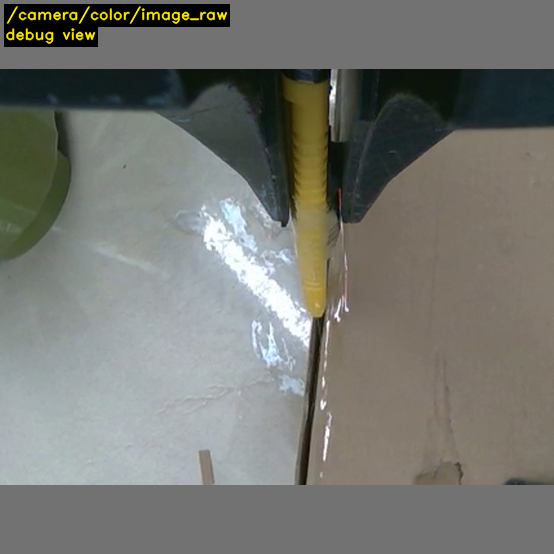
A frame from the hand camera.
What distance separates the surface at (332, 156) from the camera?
11.7cm.

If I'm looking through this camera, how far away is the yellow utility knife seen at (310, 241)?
14.5cm.

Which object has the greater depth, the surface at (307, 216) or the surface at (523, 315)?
The surface at (523, 315).

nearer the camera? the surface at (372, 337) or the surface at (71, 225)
The surface at (372, 337).

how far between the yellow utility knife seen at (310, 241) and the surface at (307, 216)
1.3cm.

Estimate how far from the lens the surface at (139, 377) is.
27.8cm.

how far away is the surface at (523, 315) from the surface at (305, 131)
13.1cm.

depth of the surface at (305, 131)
10.4cm.

